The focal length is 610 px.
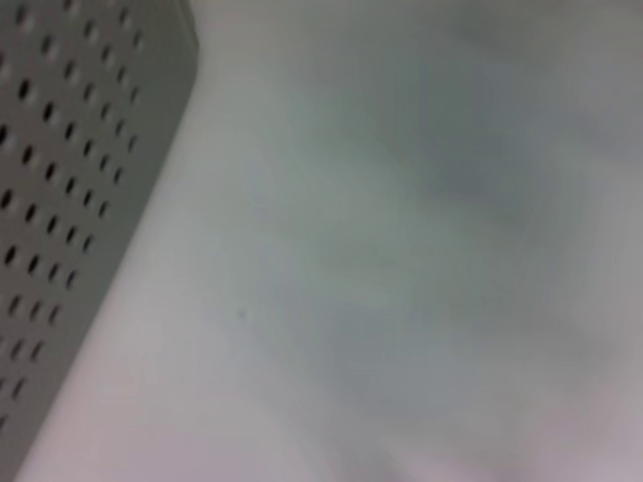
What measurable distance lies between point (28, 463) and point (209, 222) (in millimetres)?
94

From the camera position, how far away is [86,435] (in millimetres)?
195

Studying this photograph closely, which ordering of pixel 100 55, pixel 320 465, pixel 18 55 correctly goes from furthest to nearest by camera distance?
1. pixel 320 465
2. pixel 100 55
3. pixel 18 55

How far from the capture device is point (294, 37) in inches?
8.69

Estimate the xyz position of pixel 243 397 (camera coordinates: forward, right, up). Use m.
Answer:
(0.196, -0.023, -0.049)

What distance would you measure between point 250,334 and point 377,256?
0.161 ft

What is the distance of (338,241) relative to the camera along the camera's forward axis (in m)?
0.205

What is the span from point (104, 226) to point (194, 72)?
6.3cm

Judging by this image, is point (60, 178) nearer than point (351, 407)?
Yes

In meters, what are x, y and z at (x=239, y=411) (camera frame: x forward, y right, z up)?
(0.195, -0.024, -0.053)

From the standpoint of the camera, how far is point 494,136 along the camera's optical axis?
21.1cm

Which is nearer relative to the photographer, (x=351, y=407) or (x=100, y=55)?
(x=100, y=55)

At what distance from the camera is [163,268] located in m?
0.205

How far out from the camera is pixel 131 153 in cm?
17.4

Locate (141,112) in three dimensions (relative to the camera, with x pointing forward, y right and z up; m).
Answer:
(0.172, -0.049, 0.037)

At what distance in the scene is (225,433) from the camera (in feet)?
0.636

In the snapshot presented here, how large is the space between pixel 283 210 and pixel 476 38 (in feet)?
0.302

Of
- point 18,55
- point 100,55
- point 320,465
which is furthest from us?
point 320,465

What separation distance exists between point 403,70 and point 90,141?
0.114 metres

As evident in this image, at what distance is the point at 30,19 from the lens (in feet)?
0.376

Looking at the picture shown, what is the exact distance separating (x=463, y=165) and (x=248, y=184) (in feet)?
0.241

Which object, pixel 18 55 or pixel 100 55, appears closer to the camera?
pixel 18 55

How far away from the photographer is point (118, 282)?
204 millimetres
